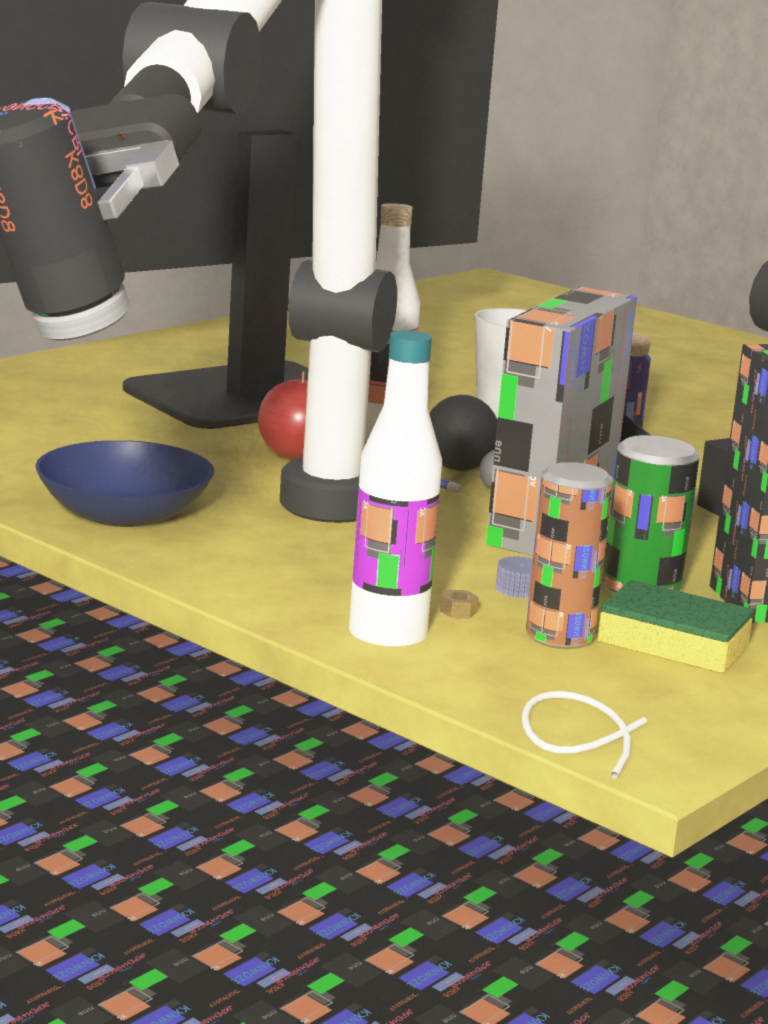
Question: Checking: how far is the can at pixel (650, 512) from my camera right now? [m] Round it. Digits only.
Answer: 1.5

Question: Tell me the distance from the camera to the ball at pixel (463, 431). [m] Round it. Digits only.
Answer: 1.8

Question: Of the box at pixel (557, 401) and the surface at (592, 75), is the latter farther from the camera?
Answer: Yes

